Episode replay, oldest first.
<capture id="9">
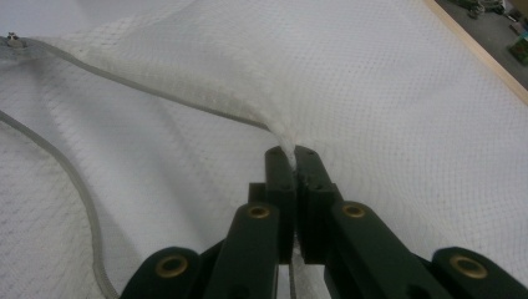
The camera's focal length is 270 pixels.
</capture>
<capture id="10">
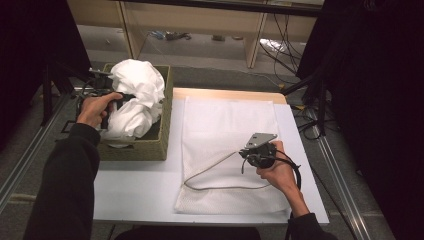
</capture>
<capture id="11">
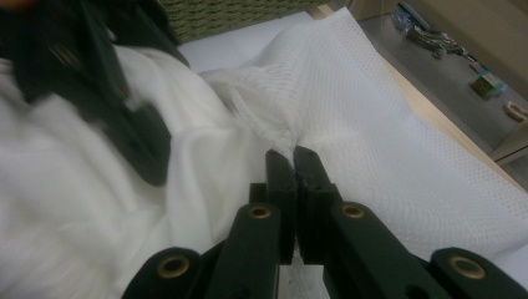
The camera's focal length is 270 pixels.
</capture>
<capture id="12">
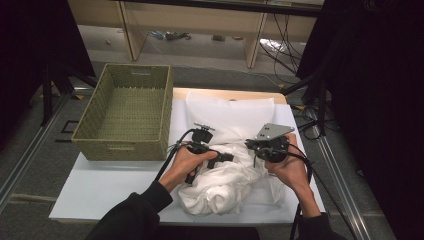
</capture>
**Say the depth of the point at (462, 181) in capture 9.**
~241 millimetres

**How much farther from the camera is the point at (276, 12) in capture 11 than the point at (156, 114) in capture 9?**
204 millimetres

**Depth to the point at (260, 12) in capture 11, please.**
~382 millimetres

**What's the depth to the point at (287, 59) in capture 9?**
~251 millimetres

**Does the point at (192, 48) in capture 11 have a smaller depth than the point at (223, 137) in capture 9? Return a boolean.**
False

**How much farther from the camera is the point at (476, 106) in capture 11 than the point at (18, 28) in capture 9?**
1296 millimetres

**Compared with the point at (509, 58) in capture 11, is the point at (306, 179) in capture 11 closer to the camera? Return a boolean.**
True

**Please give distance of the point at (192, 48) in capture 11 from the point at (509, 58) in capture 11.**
~1498 millimetres

